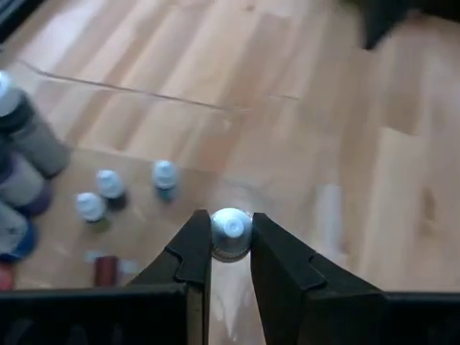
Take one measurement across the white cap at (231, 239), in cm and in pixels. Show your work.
Physical size ≈ 1.7 cm
Endpoints: (231, 208), (231, 261)
Size in the image = 261 - 208 = 53 px
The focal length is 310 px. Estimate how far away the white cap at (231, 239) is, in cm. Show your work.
Distance from the camera = focal length * physical size / size in the image = 310 * 1.7 / 53 = 9.9 cm
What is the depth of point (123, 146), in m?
0.289
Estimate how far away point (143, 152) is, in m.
0.287
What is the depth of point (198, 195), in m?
0.271
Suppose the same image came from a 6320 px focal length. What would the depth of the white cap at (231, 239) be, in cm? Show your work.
Distance from the camera = focal length * physical size / size in the image = 6320 * 1.7 / 53 = 202.7 cm
